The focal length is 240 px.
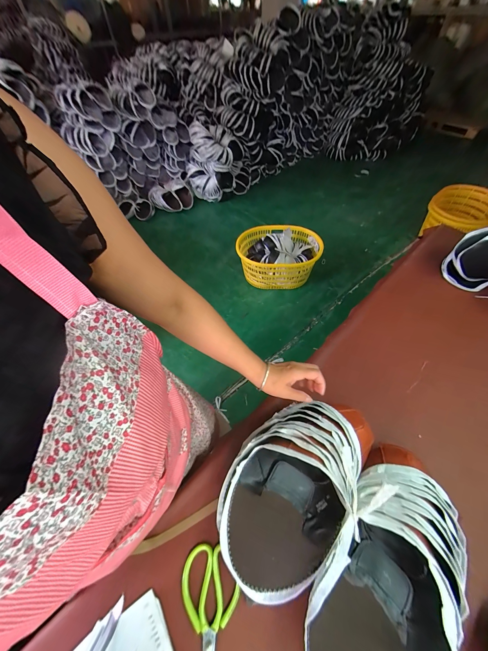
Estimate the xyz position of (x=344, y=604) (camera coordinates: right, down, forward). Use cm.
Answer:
(15.3, 42.5, 35.9)

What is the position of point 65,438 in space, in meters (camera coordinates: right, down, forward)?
(-0.109, 0.069, 0.144)

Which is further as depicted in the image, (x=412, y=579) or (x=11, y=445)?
(x=412, y=579)

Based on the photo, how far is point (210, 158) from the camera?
7.925 feet

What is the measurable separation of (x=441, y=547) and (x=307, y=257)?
1657 mm

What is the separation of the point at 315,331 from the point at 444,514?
1297 mm

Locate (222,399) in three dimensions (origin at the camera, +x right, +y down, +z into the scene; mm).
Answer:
(-122, 426, 1354)

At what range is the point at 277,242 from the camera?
1.67 m

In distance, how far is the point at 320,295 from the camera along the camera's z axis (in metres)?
1.81

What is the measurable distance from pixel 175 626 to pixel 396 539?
0.40 metres

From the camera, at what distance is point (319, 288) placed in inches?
72.74

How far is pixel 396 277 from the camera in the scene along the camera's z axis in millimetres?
877

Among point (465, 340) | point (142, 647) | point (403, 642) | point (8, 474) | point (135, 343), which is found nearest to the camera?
point (8, 474)

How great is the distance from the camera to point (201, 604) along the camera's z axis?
0.40 meters

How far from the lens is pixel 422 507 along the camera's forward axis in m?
0.39

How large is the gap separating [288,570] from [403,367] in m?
0.58

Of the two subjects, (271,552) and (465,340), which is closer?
(271,552)

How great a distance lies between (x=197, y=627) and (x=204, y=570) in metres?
0.06

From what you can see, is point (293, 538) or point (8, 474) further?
point (293, 538)

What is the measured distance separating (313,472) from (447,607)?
0.741 ft

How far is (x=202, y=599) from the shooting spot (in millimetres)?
402

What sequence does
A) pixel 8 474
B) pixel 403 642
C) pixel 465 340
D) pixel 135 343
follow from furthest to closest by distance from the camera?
pixel 465 340 > pixel 403 642 > pixel 135 343 > pixel 8 474

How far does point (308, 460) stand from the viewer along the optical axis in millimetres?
406
